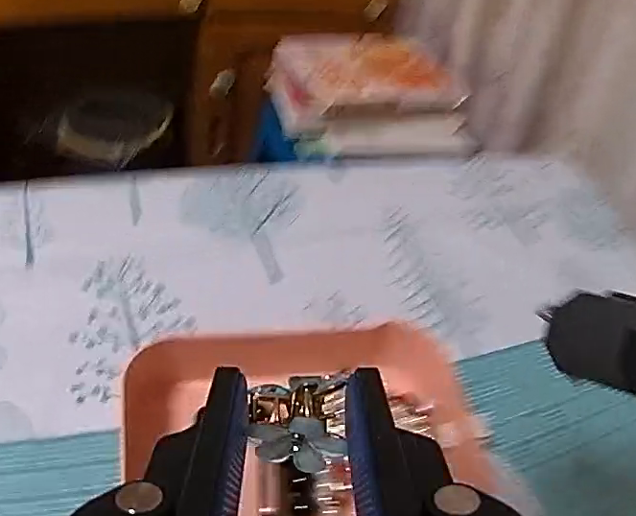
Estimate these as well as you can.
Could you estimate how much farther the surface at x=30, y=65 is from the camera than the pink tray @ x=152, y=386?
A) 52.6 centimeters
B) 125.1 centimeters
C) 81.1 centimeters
C)
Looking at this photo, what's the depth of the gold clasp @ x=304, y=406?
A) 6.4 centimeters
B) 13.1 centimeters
B)
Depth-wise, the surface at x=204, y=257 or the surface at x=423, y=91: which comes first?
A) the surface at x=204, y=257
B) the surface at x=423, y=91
A)
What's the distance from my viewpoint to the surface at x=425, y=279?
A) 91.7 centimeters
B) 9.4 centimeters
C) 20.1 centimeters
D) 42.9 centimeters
D)
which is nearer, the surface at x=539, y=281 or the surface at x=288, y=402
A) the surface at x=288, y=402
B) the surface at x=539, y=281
A)
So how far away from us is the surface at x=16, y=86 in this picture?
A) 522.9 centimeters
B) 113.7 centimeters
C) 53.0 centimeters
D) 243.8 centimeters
B)
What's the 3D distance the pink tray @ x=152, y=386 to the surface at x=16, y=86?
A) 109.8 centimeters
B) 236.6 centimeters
A)
